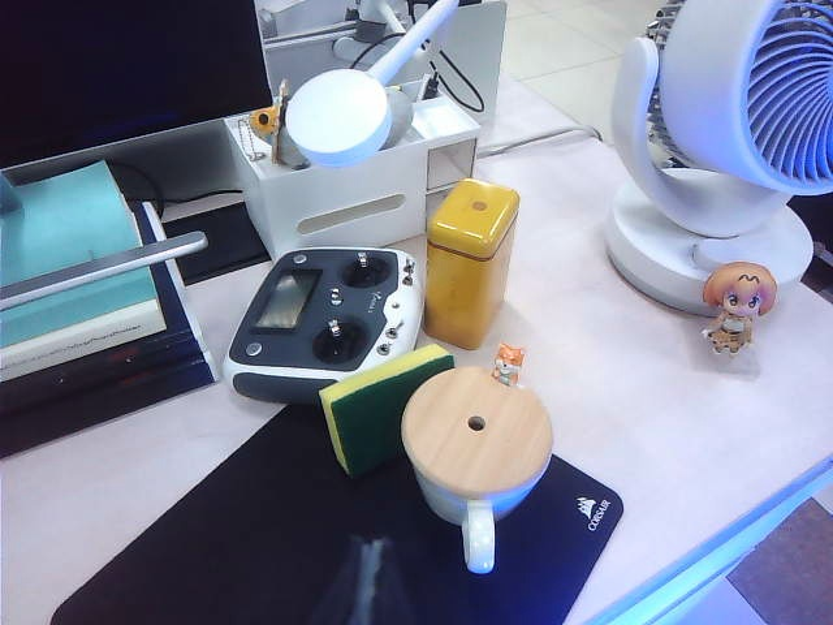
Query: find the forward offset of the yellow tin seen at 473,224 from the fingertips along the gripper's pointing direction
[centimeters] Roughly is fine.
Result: 39 centimeters
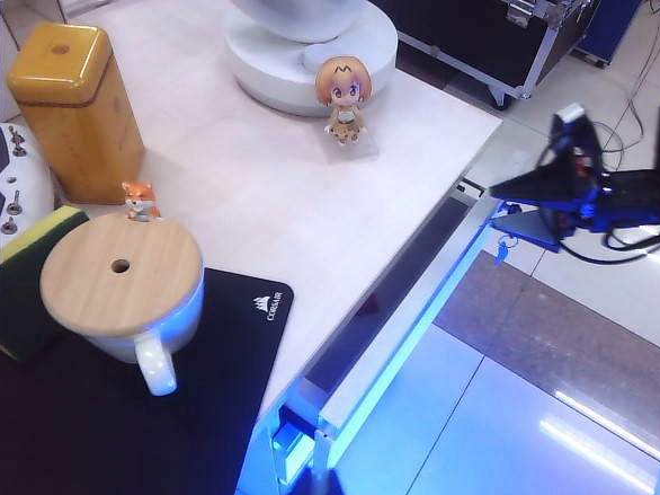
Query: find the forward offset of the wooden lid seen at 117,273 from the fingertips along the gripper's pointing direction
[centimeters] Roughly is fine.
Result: 24 centimeters
